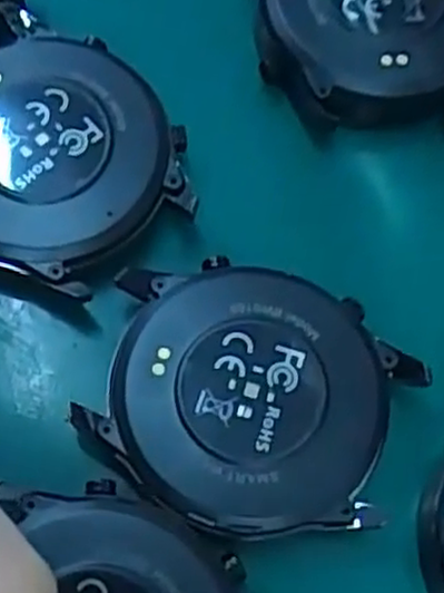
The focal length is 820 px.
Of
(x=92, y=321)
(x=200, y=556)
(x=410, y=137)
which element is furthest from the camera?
(x=410, y=137)

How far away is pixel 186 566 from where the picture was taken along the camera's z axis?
121 millimetres

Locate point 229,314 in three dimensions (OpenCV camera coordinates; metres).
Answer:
(0.001, 0.003, 0.135)

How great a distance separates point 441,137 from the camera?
165mm

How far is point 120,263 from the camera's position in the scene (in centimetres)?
13.7

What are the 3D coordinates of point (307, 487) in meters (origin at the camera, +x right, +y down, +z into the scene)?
(0.013, 0.030, 0.128)

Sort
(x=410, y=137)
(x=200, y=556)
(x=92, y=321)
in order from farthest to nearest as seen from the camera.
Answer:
1. (x=410, y=137)
2. (x=92, y=321)
3. (x=200, y=556)

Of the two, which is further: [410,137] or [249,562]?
[410,137]

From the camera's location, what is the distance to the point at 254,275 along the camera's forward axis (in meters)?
0.139

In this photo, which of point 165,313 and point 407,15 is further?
point 407,15

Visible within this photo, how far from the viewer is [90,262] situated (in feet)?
0.450

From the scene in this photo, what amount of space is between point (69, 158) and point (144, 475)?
0.185 ft

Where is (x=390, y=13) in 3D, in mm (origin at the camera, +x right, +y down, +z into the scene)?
(30, -51, 160)

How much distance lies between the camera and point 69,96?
146mm

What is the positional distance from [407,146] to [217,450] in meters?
0.074

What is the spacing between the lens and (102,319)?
0.142 m

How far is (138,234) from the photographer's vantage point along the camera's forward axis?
14.2 centimetres

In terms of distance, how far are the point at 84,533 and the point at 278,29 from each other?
9.8 centimetres

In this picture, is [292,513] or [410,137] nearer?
[292,513]

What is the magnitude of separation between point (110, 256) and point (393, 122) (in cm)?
6.2

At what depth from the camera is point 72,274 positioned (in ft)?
0.450

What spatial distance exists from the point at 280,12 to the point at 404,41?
23 mm
